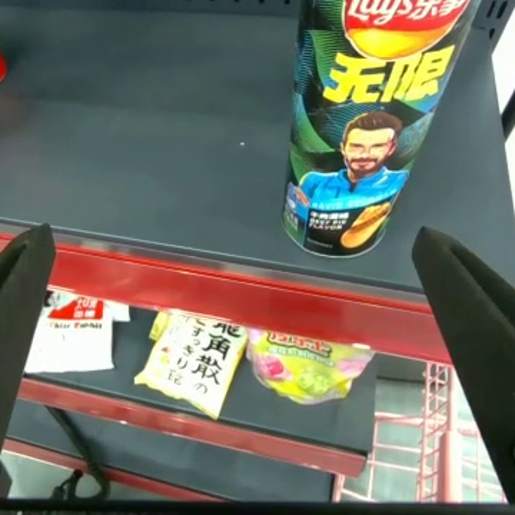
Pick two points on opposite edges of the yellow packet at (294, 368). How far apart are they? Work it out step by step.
True size ≈ 13.4 cm
Opposite edges: (250, 361), (355, 379)
Size in the image = √((355 − 250)² + (379 − 361)²) = 107 px
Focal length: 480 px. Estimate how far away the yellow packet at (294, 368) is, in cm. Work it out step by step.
Distance from the camera = focal length × true size ÷ size in the image = 480 × 13.4 ÷ 107 = 60.1 cm
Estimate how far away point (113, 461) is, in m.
1.033
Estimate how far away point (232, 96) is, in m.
0.406
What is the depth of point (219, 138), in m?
0.375
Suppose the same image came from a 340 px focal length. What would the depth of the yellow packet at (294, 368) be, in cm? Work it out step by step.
Distance from the camera = focal length × true size ÷ size in the image = 340 × 13.4 ÷ 107 = 42.6 cm
